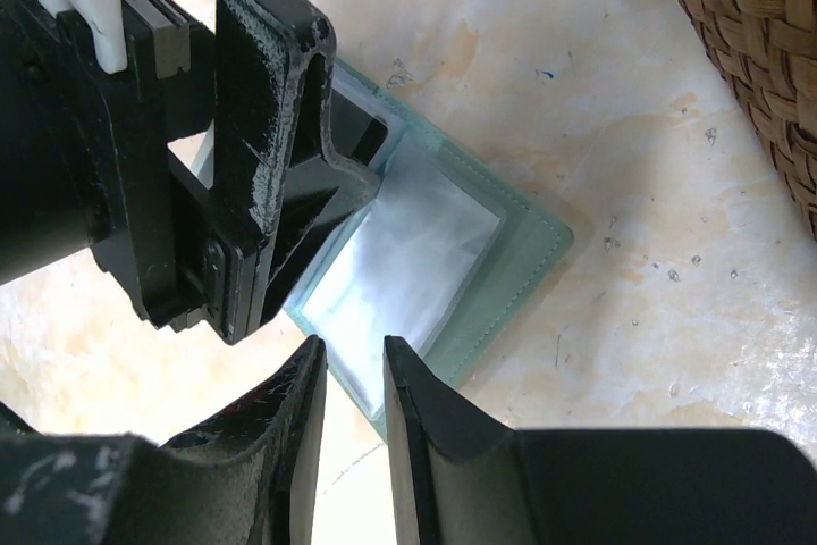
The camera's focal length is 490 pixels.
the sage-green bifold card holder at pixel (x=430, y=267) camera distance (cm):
19
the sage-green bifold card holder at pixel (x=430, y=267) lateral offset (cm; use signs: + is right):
3
